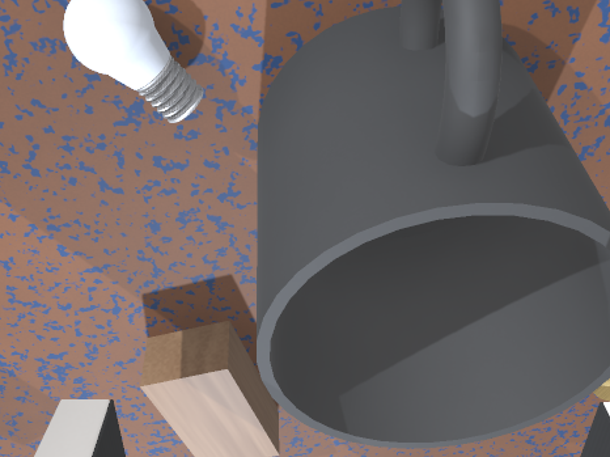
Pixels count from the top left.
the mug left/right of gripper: right
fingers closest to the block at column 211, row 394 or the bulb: bulb
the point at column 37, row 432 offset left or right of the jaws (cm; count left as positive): +13.9
